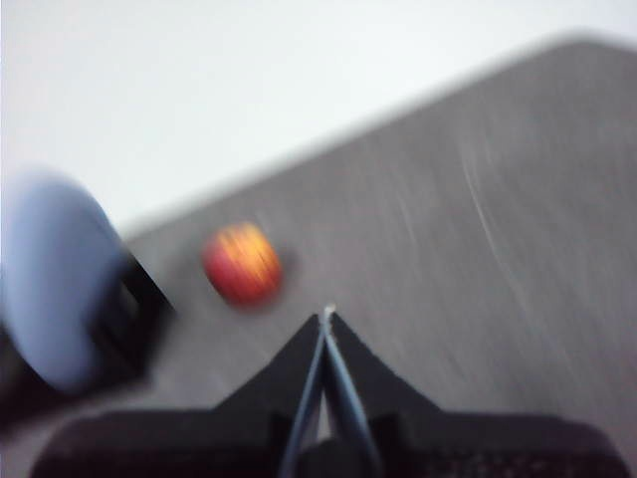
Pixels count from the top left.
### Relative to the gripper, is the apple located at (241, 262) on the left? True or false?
True.

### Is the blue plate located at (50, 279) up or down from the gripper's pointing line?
Shift down.

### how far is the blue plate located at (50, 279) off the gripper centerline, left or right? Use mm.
Roughly 228 millimeters to the left.

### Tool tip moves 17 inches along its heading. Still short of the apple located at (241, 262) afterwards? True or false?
False.

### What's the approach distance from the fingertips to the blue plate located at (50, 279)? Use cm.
22.1 centimeters ahead.

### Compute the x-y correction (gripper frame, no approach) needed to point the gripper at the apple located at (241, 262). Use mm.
Move 82 millimeters to the left and 108 millimeters down.

